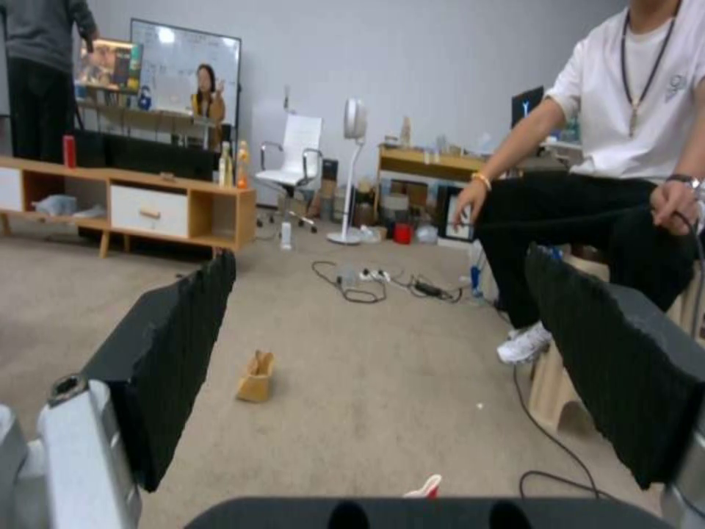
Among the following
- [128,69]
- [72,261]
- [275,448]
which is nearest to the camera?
[275,448]

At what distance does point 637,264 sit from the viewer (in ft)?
2.76

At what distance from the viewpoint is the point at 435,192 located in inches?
180.74

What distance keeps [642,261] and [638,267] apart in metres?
0.01

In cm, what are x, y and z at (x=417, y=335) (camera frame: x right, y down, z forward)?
(29.2, 26.3, 170.4)

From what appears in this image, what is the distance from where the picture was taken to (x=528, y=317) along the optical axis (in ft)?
4.17

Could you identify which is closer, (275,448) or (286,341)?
(275,448)

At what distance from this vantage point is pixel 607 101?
1.14m

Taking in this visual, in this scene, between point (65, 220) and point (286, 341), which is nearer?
point (286, 341)

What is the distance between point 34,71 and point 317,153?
6.951 ft

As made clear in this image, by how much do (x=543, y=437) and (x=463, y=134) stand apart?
392.0 cm

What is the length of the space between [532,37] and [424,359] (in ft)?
14.48

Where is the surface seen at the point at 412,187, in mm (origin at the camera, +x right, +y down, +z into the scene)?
(703, -701, 4487)

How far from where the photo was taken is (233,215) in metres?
2.17

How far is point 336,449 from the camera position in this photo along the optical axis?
946 millimetres

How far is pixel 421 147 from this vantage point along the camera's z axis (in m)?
4.58

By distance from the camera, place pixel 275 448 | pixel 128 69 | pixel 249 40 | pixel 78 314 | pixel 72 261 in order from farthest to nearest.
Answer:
pixel 249 40, pixel 128 69, pixel 72 261, pixel 78 314, pixel 275 448

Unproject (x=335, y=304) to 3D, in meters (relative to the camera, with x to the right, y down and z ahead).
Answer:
(-0.109, 0.170, 1.909)

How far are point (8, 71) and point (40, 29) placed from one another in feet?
0.92

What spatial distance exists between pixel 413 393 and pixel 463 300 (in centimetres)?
114.6

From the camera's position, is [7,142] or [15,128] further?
[7,142]

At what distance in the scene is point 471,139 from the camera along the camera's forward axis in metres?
4.57

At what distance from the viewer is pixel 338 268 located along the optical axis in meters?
2.55
